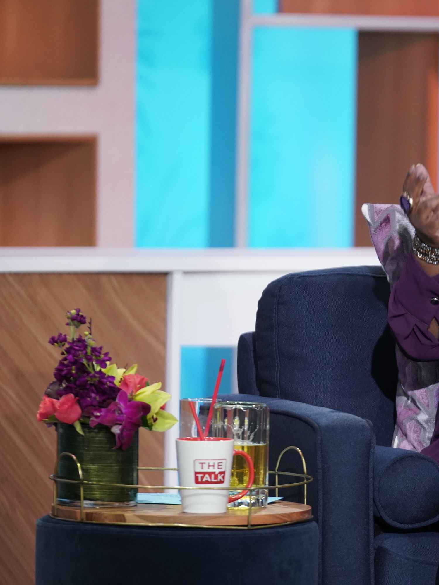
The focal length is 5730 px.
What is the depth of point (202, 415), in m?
9.113
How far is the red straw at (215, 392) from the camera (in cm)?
907.3
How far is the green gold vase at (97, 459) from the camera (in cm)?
903.6
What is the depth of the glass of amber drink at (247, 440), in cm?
910.3
